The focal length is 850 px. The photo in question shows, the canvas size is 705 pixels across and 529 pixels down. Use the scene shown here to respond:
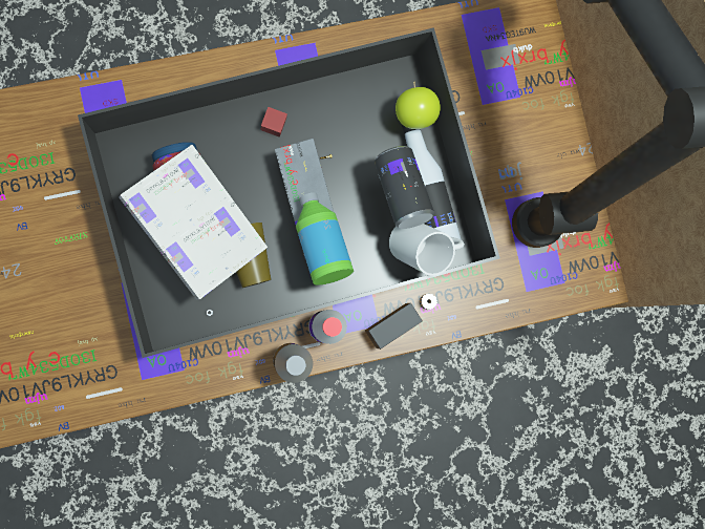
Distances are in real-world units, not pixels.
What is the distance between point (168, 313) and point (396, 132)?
512 mm

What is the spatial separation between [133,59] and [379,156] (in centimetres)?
103.3

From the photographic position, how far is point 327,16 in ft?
7.254

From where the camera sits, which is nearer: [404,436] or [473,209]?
[473,209]

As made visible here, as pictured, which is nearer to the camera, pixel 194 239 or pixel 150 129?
pixel 194 239

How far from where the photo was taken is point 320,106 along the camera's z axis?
150.3 centimetres

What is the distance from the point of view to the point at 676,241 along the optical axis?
1341 mm

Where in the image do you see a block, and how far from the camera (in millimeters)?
[274, 122], 1455 millimeters

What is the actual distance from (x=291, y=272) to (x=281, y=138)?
23.8 cm

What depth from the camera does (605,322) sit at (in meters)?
2.246

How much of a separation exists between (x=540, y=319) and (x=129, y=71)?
0.849 m

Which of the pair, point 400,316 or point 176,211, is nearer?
point 176,211

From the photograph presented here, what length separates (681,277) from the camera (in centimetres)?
135.0

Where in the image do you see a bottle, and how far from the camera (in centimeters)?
(293, 362), 129.5 centimeters

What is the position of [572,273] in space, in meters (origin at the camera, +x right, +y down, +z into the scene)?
(0.397, 0.016, 1.541)

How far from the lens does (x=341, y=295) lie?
1.484 meters

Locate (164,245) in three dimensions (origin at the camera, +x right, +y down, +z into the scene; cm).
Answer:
(-29.6, -3.0, 132.2)

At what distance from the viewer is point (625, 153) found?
111.1 centimetres

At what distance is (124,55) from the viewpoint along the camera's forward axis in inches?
84.24
